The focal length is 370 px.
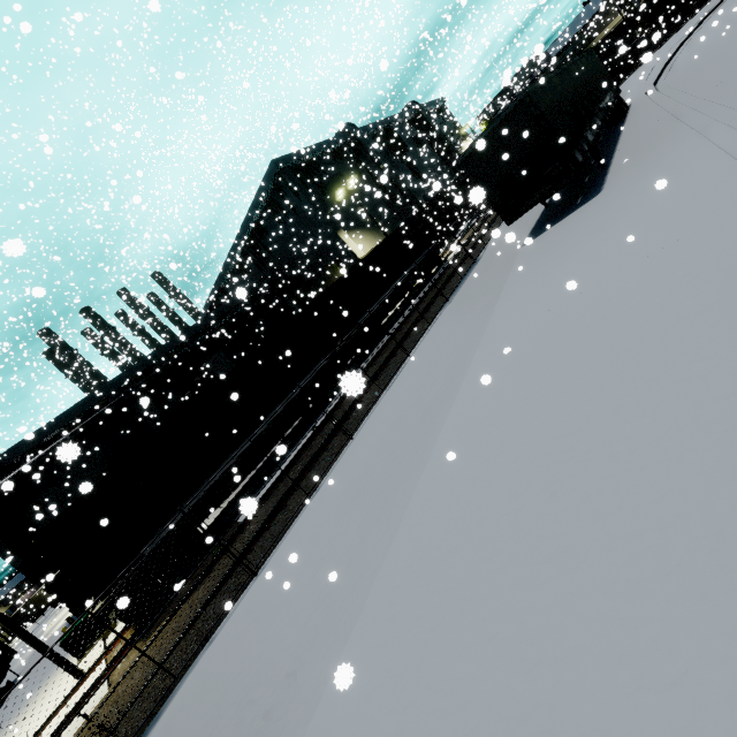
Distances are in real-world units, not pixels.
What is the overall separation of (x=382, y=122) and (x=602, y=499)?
166 ft

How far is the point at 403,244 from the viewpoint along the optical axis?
2497 centimetres

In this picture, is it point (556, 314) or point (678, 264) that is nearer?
point (678, 264)

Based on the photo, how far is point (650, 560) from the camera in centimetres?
261

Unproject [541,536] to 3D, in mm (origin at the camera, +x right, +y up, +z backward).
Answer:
(1608, -1554, -3418)

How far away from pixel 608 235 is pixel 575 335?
12.3 ft

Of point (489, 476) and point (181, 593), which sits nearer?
point (489, 476)

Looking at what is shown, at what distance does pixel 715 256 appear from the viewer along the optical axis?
4.71 metres

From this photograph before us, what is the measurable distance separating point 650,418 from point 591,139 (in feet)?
43.8

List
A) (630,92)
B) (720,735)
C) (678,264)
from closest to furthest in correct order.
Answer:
1. (720,735)
2. (678,264)
3. (630,92)

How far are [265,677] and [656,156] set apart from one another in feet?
46.9

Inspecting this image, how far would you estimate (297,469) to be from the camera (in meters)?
12.1

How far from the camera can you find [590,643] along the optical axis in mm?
2498

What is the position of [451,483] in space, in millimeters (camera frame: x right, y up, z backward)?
(1153, -1583, -5090)

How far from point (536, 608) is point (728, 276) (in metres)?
4.29

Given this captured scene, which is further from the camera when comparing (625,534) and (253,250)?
(253,250)

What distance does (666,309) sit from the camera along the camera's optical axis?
461 cm

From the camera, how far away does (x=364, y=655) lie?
12.7ft

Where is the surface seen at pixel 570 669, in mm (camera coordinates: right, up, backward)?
(1348, -2008, -2457)

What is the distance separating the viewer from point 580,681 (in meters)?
2.37

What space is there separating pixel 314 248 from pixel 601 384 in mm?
33530

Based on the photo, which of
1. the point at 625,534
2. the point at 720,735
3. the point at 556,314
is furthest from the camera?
the point at 556,314

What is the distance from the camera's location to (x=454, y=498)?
15.8 ft
